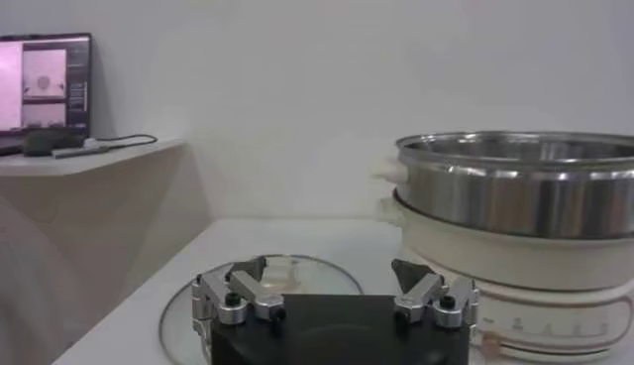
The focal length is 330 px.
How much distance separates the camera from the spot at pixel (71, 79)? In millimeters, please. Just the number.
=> 779
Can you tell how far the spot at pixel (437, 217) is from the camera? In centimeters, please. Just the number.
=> 36.9
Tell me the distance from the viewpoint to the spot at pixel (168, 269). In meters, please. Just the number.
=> 0.604
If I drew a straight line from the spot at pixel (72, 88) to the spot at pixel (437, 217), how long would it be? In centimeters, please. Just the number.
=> 87.6
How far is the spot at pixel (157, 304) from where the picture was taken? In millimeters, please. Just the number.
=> 499
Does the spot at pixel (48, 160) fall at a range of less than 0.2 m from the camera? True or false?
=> False
